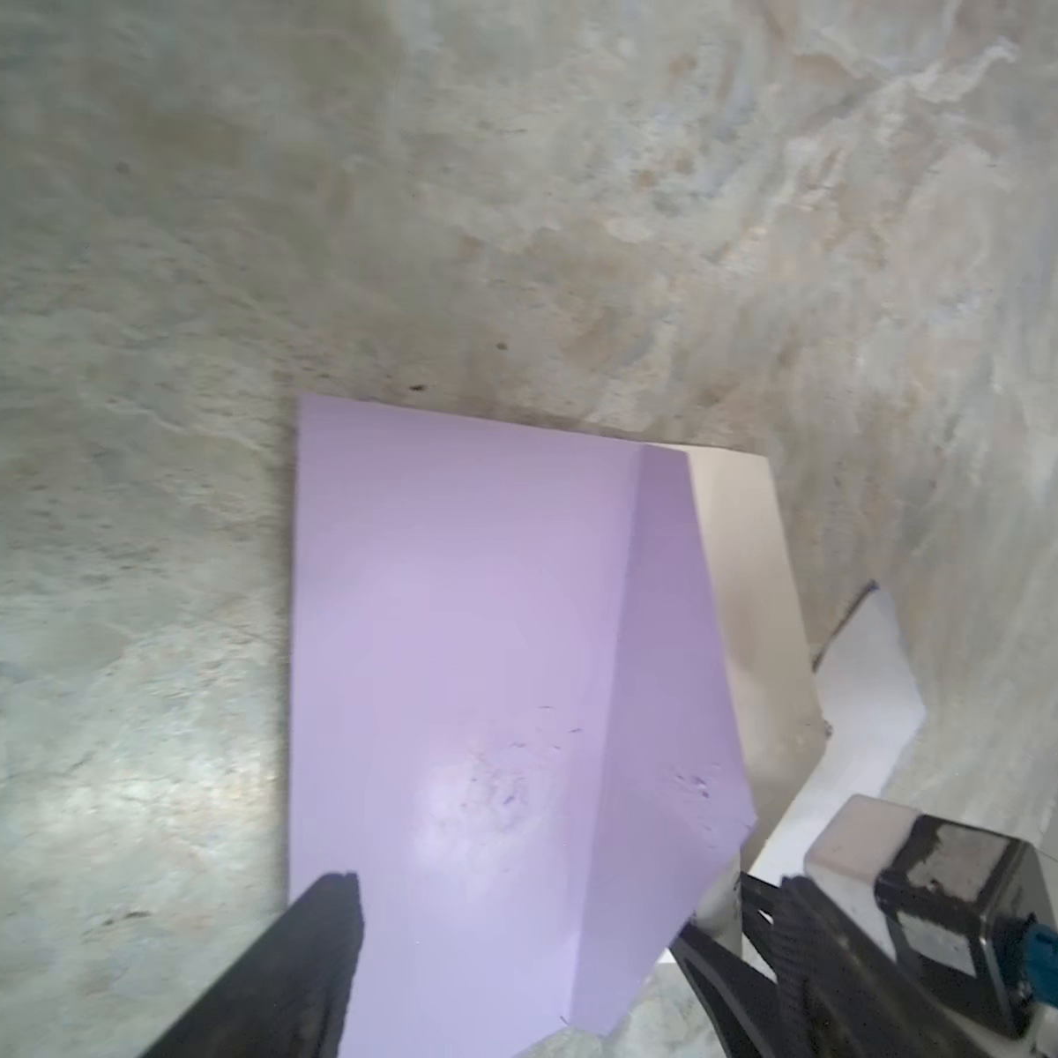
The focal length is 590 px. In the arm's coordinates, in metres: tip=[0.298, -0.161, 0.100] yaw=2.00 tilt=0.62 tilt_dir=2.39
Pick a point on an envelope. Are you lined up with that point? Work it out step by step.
Envelope: at (438, 659)
Going straight down, the gripper lands at: (382, 683)
Offset right in the picture ≈ 0.017 m
Offset up in the picture ≈ 0.003 m
Picture right, in the arm's axes = (cos(yaw), sin(yaw)) = (cos(2.00), sin(2.00)) = (-0.416, 0.909)
Picture up, in the arm's axes = (-sin(yaw), cos(yaw)) = (-0.909, -0.416)
Move = offset right × picture right + offset up × picture up = 0.017 × (-0.416, 0.909) + 0.003 × (-0.909, -0.416) = (-0.010, 0.014) m
Goal = tip + move = (0.298, -0.161) + (-0.010, 0.014) = (0.288, -0.147) m
Length of the move = √((-0.010)² + 0.014²) = 0.017 m
Lined up (within 0.02 m)? 0.017 < 0.02, so yes
